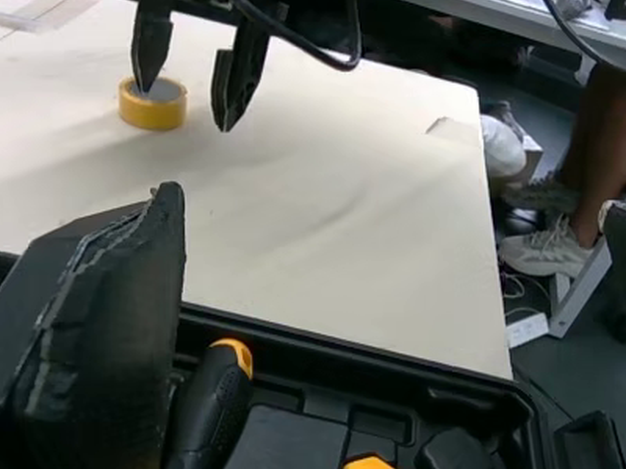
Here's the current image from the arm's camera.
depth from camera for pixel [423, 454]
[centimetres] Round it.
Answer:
23 centimetres
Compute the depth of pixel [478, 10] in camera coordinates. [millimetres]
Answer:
1016 millimetres
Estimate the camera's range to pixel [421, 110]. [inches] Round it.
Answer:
22 inches
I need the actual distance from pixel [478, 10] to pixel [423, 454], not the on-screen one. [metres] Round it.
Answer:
0.94 metres
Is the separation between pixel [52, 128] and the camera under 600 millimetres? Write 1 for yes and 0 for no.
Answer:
1
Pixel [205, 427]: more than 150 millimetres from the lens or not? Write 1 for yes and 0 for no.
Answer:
1
